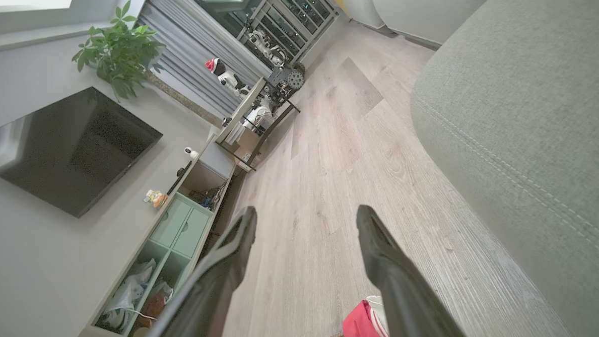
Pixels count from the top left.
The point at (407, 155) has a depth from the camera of 0.848 m.
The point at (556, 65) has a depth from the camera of 0.215 m.
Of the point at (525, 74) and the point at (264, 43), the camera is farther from the point at (264, 43).
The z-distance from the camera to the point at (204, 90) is 3.546 m.
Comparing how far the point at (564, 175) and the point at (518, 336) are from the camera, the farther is the point at (518, 336).
